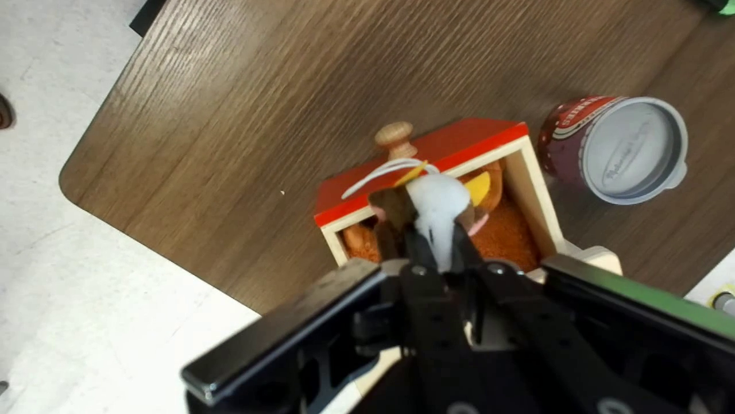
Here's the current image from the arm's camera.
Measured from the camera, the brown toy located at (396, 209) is 0.17 m away.
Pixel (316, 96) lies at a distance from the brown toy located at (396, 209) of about 0.15 m.
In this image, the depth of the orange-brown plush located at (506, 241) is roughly 0.24 m.
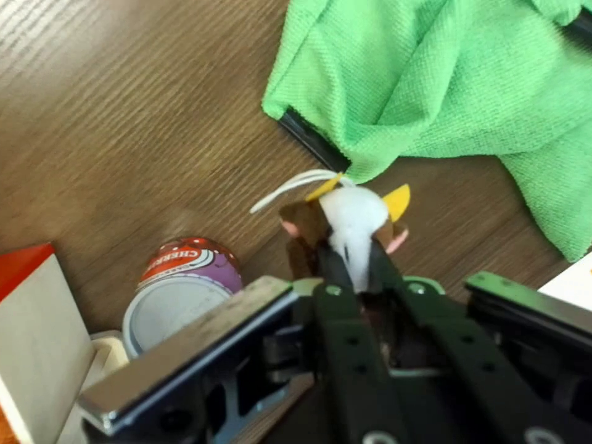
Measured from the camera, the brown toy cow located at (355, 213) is 0.17 m away.
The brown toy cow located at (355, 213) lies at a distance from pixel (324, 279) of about 0.04 m.
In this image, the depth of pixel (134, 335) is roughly 0.25 m.
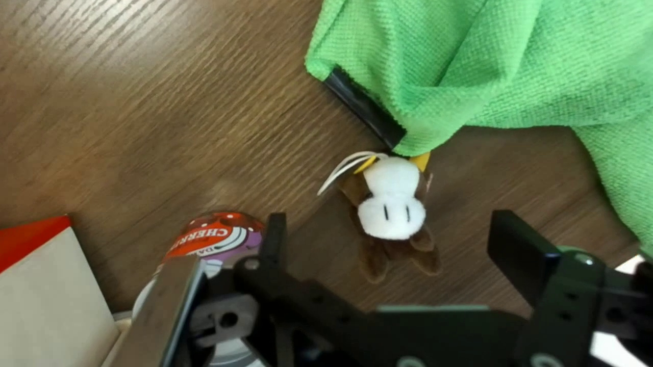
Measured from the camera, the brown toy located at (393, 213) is 0.19 m away.
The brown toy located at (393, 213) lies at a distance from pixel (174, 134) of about 0.12 m.
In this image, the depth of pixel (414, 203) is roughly 0.19 m.
